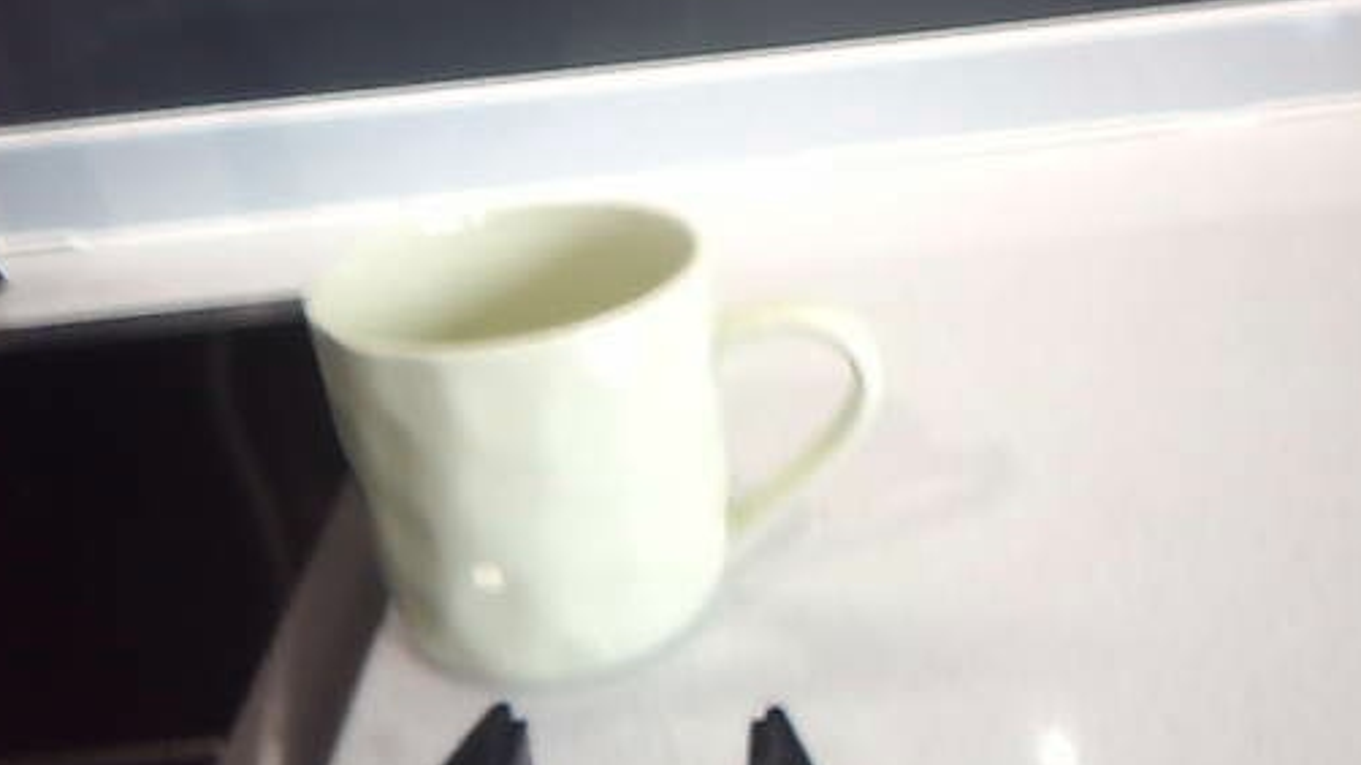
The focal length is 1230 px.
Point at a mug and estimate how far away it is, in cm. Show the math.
Pixel: (543, 438)
Edge pixels: (364, 493), (870, 348)
Span in pixels = sqrt((870 - 364)**2 + (493 - 348)**2) = 526 px
Actual span ~ 11.9 cm
Distance from the camera = focal length * actual span / span in pixels = 1230 * 11.9 / 526 = 27.8 cm
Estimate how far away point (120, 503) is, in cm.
37.7
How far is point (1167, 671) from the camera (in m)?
0.271
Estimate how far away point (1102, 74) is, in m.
0.606
